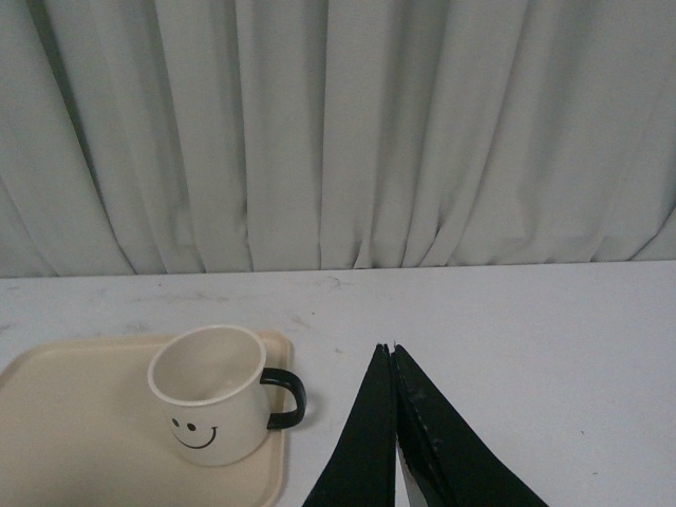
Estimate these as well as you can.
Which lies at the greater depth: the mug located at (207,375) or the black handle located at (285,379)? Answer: Of the mug located at (207,375) and the black handle located at (285,379), the one farther from the camera is the mug.
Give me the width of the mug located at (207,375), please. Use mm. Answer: The mug located at (207,375) is roughly 92 mm across.
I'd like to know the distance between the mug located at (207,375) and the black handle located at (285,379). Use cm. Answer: The distance from the mug located at (207,375) to the black handle located at (285,379) is 11 cm.
